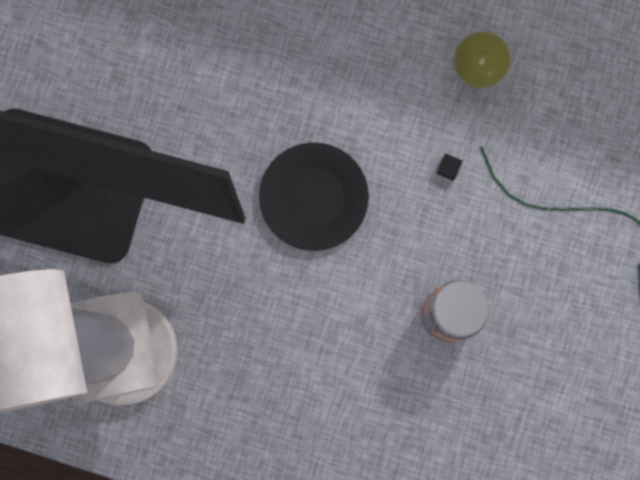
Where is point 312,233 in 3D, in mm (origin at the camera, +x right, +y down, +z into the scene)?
(-10, -9, 1583)

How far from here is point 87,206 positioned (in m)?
1.58

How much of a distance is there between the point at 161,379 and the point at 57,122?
37.4 cm

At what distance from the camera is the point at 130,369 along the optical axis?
1384 millimetres

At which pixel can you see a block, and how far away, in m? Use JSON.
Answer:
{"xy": [449, 167], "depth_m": 1.578}

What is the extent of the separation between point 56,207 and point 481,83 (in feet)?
1.93

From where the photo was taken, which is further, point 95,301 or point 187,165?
point 95,301

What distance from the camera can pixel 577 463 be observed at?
61.38 inches

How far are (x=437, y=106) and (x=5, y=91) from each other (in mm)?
586

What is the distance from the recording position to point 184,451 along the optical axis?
155.5 centimetres

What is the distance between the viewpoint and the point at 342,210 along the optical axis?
1.59 meters

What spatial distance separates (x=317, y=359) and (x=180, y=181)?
438mm

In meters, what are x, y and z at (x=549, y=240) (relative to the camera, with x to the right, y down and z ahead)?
(0.308, 0.001, 1.594)

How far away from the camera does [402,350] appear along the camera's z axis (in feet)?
5.16

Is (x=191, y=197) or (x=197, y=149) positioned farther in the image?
(x=197, y=149)

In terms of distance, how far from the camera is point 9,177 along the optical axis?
5.202 feet

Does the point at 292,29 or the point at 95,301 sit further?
the point at 292,29

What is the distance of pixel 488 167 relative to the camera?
5.255 ft
